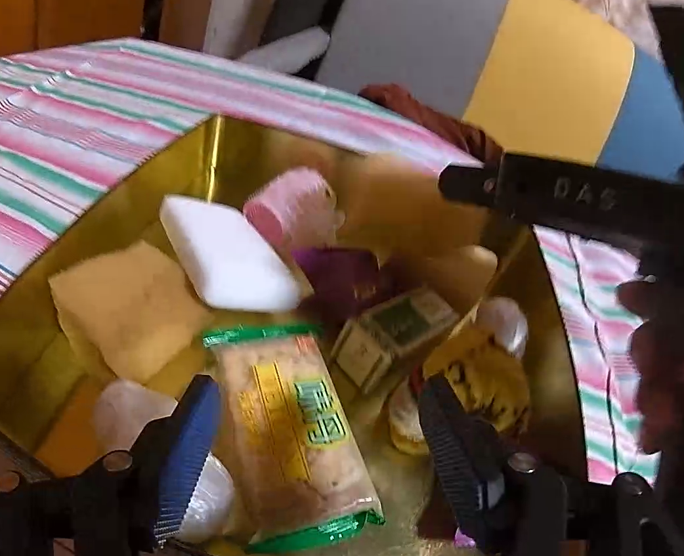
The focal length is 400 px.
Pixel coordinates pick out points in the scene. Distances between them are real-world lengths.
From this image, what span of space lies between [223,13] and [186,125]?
1088mm

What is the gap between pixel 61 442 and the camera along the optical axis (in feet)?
0.447

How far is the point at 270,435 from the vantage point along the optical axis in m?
0.149

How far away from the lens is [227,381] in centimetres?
16.1

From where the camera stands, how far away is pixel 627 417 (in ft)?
0.846

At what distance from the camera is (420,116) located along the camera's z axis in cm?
53.0

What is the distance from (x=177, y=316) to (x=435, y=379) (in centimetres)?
11.7

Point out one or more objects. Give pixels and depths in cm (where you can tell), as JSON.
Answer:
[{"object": "purple packet", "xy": [348, 275], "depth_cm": 22.8}, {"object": "small green box", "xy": [394, 334], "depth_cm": 20.1}, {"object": "white block", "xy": [230, 255], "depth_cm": 19.6}, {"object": "sponge", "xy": [394, 203]}, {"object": "gold tin", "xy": [79, 235], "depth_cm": 17.1}, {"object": "green-edged cracker packet", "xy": [295, 432], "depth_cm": 15.1}]

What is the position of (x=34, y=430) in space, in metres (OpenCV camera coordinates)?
(-0.138, 0.070, 0.134)

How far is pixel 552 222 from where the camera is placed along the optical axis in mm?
114

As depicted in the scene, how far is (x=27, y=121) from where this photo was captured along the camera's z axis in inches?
11.59

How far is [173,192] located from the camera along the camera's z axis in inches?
10.44

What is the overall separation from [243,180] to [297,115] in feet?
0.503

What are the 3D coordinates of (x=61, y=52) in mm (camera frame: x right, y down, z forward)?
(-424, -347, 434)

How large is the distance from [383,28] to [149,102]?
683 millimetres

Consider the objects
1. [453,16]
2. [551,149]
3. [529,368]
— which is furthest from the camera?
[551,149]

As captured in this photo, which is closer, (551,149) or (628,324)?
(628,324)

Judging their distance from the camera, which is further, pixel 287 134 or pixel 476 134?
pixel 476 134
